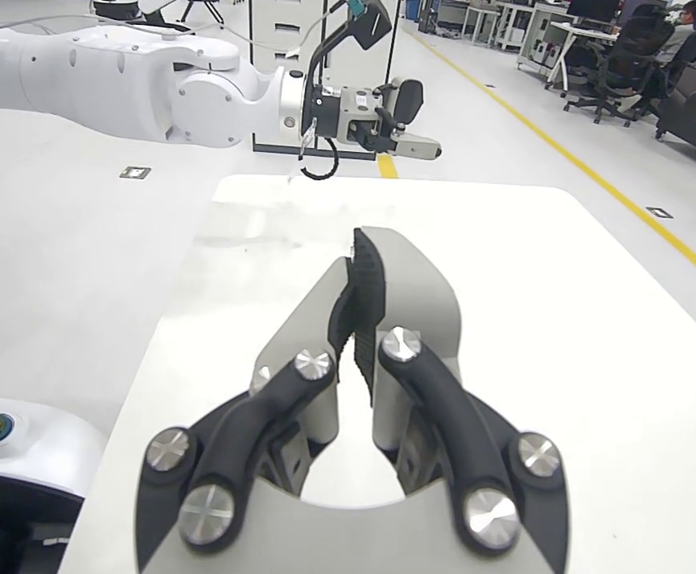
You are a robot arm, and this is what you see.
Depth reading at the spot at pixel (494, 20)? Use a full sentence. The camera is separated from the spot at pixel (494, 20) by 15.2 ft.
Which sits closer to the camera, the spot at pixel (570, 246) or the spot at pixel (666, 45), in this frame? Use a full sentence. Comparing the spot at pixel (570, 246) with the spot at pixel (666, 45), the nearer to the camera is the spot at pixel (570, 246).
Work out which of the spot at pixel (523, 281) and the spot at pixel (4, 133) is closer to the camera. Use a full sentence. Looking at the spot at pixel (523, 281) and the spot at pixel (4, 133), the camera sits closer to the spot at pixel (523, 281).
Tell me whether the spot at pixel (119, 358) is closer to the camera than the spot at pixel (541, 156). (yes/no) Yes.
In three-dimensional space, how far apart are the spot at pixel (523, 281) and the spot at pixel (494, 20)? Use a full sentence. distance from the spot at pixel (523, 281) to the spot at pixel (494, 20) is roughly 18.5 ft
